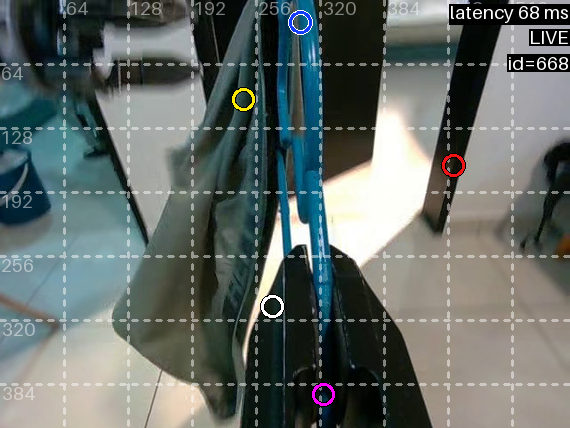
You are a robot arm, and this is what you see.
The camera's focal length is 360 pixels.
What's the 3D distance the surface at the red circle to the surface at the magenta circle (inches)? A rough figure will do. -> 46 inches.
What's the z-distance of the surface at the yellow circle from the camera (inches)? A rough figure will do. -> 6 inches.
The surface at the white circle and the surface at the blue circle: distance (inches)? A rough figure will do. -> 3 inches.
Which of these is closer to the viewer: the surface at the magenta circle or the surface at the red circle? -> The surface at the magenta circle.
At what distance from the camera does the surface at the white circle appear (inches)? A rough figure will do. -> 3 inches.
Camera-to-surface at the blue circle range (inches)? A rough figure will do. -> 4 inches.
